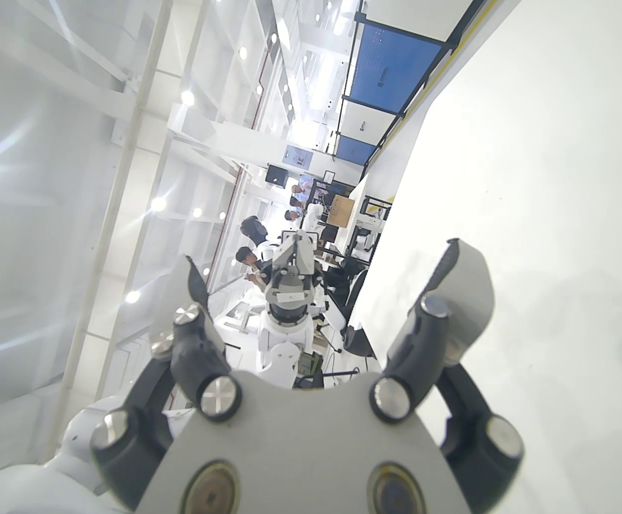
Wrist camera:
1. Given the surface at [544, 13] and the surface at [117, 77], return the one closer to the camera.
That's the surface at [544, 13].
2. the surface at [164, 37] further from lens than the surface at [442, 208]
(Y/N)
Y.
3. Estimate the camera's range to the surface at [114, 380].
3.41 m, roughly.
